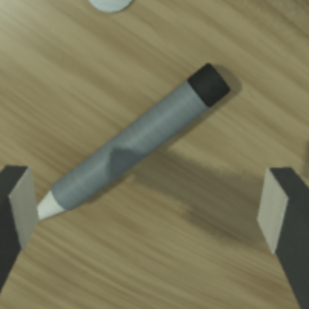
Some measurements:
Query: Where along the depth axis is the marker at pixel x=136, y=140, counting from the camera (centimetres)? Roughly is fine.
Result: Approx. 15 cm.
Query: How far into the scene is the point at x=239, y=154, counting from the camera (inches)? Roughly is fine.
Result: Approx. 7 in.
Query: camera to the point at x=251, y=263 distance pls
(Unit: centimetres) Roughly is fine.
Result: Approx. 20 cm.
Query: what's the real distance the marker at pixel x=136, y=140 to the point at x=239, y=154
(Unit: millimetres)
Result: Approx. 55 mm.
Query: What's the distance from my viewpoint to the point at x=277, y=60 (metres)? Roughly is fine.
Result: Approx. 0.15 m.
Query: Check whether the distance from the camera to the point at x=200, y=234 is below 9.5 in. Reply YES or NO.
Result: YES.
